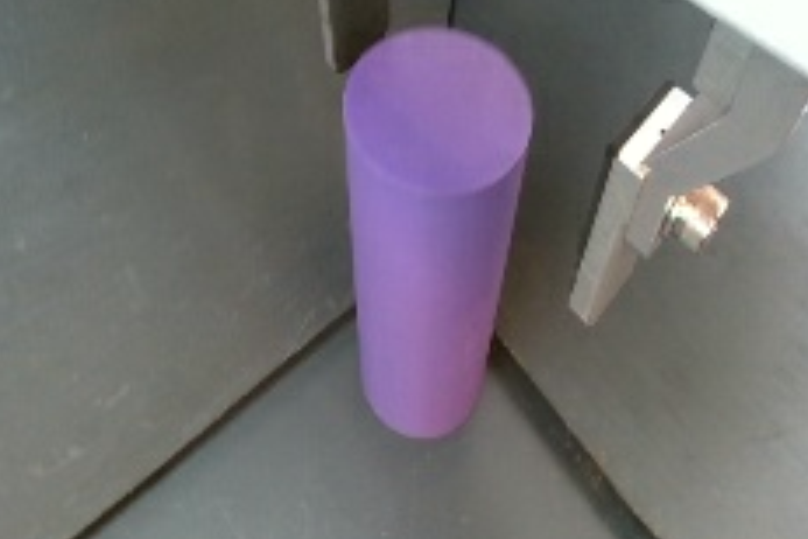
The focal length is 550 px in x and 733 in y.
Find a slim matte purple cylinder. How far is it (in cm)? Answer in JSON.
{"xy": [435, 120], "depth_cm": 14.0}
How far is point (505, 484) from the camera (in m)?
0.200
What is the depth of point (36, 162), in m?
0.165
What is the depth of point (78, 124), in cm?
17.0
